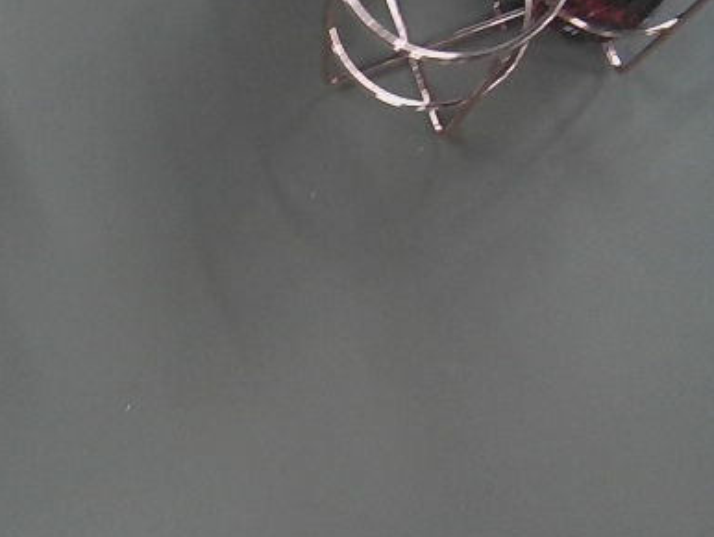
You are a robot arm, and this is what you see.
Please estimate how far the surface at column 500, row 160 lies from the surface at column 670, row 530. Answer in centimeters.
17.9 centimeters
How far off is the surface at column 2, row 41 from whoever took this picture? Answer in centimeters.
38.5 centimeters
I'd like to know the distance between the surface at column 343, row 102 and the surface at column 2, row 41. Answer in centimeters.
16.0 centimeters
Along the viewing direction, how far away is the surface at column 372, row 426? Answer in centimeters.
38.3 centimeters
